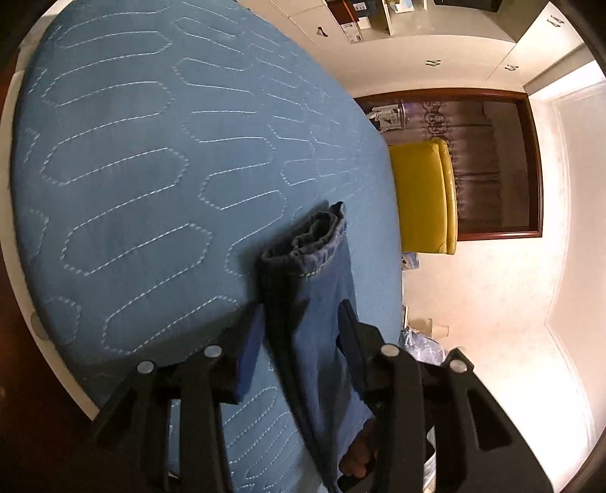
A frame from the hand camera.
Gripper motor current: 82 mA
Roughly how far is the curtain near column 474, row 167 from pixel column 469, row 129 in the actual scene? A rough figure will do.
53cm
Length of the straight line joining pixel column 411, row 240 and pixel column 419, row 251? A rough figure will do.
11cm
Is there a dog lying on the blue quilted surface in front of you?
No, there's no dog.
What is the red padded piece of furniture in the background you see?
It's yellow, not red; it looks like a chair.
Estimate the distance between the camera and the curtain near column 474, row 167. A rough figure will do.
241cm
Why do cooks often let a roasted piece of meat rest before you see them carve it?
Resting helps the meat hold on to its juices when it is cut.
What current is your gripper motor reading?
My gripper motor current reads 82 mA.
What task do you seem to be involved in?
Handling or folding a denim garment.
